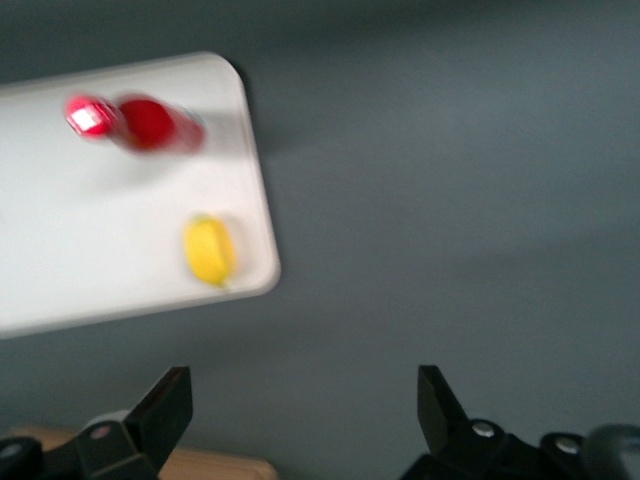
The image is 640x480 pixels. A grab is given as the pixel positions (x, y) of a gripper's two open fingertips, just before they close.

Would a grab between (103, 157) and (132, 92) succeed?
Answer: Yes

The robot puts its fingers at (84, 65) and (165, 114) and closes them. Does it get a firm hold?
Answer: No

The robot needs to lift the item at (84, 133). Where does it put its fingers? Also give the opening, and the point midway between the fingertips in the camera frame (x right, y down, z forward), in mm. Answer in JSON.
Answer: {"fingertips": [[118, 157], [126, 90]], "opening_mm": 49, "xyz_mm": [-149, -86, 282]}

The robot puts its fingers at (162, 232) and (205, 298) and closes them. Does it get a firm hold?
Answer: No

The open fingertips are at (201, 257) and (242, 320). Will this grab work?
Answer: No

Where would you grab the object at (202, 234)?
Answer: [[190, 271], [234, 228]]

